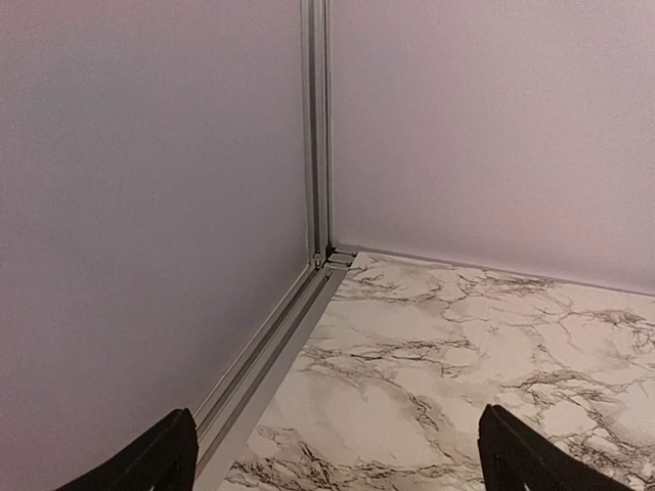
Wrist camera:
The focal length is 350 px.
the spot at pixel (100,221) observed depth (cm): 18.7
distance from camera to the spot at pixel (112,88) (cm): 17.3
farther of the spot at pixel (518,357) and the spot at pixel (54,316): spot at pixel (518,357)
